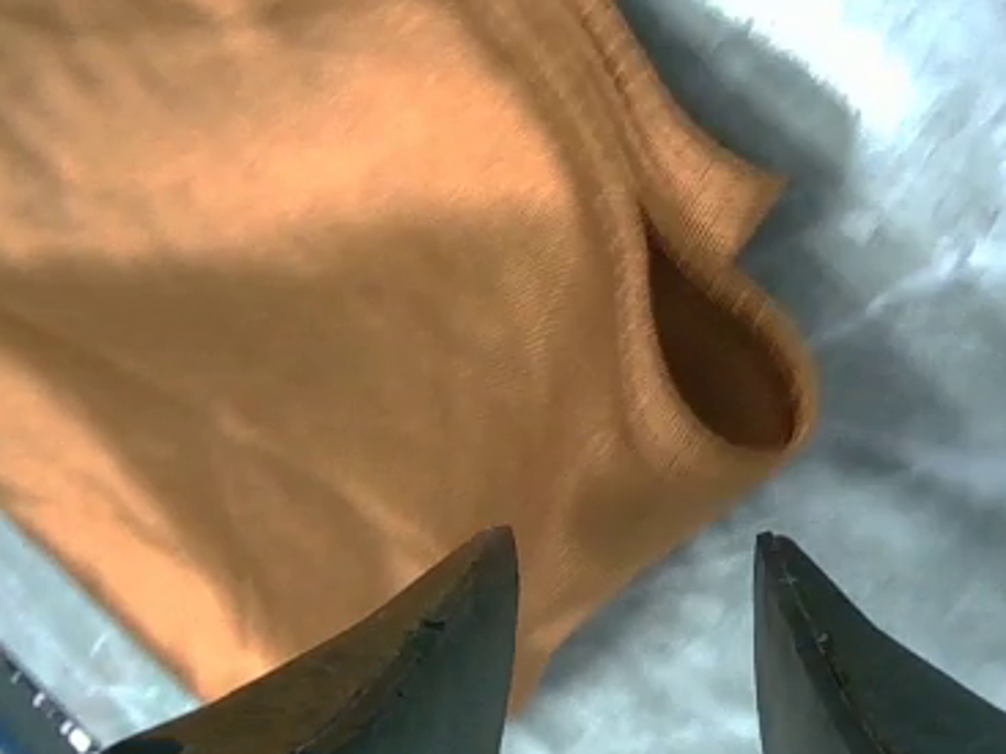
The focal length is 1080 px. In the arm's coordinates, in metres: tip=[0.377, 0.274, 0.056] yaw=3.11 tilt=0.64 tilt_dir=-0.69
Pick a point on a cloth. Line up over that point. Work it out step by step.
Cloth: pixel (237, 179)
Going straight down, the gripper lands at: (698, 495)
Error right in the image ≈ -0.109 m
Error up in the image ≈ 0.031 m
Image right, in the arm's axes = (cos(yaw), sin(yaw)) = (cos(3.11), sin(3.11)) = (-1.000, 0.032)
Image up, in the arm's axes = (-sin(yaw), cos(yaw)) = (-0.032, -1.000)
Move = error right × image right + error up × image up = -0.109 × (-1.000, 0.032) + 0.031 × (-0.032, -1.000) = (0.108, -0.034) m
Target = tip + move = (0.377, 0.274) + (0.108, -0.034) = (0.485, 0.240) m
Length of the move = √(0.108² + (-0.034)²) = 0.113 m
Lined up before moving (within 0.02 m)? 0.113 ≥ 0.02, so no
